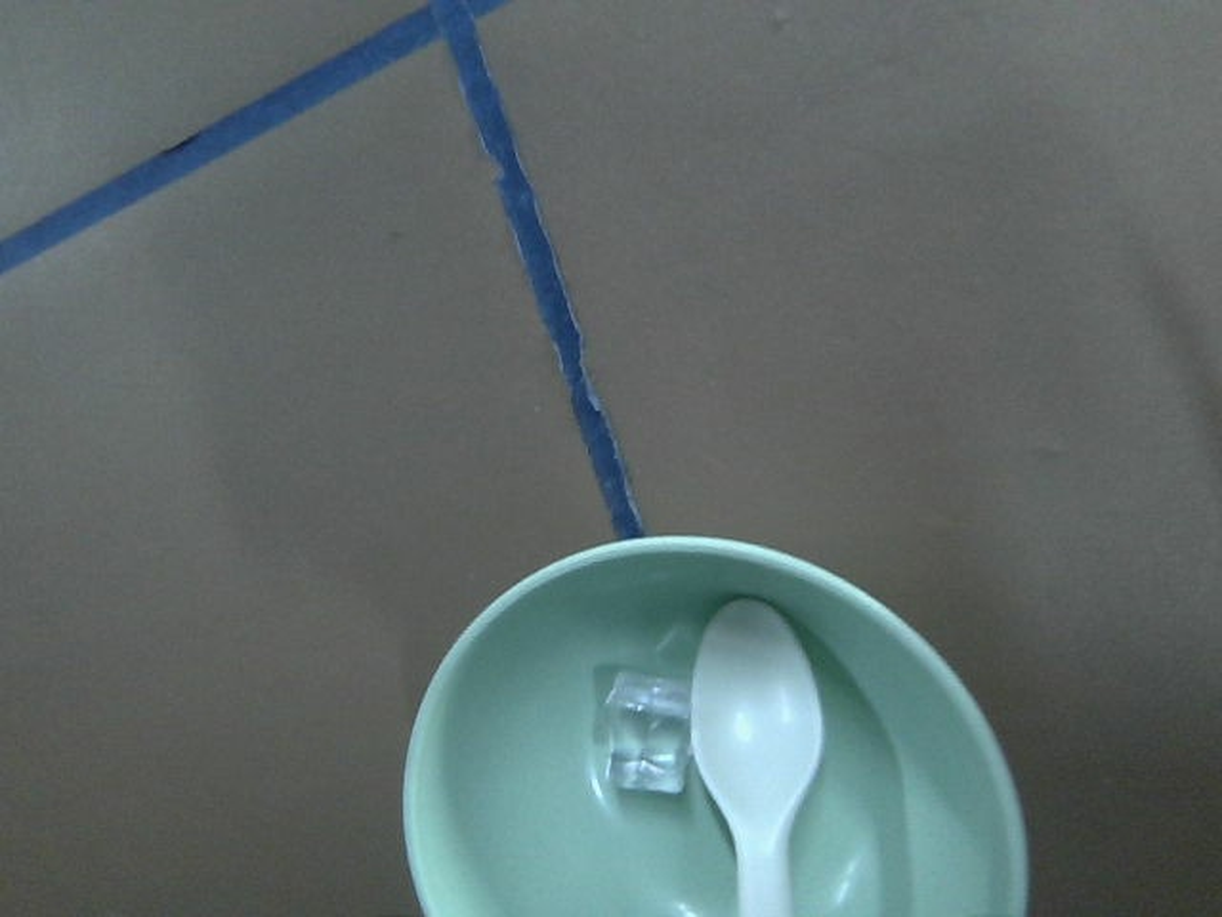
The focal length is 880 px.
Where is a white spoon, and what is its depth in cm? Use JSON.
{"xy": [757, 717], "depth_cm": 22.3}
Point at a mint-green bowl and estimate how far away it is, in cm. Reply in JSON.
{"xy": [520, 826], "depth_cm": 23.2}
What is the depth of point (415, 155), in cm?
25.2
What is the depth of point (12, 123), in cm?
28.8
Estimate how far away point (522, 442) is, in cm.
25.2
